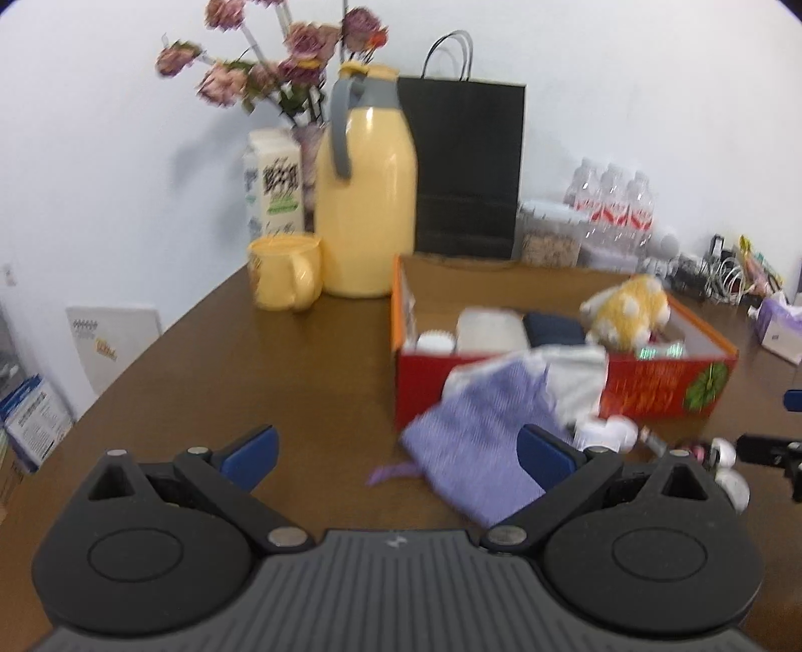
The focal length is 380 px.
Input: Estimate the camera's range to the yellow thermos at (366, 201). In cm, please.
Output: 44.3
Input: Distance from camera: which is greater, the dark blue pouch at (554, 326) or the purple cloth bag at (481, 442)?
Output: dark blue pouch
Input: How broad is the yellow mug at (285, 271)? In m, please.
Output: 0.093
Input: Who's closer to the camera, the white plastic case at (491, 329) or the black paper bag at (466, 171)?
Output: white plastic case
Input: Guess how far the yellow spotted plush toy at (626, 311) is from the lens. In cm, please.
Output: 30.1
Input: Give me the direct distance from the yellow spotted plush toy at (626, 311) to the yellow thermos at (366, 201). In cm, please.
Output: 32.3
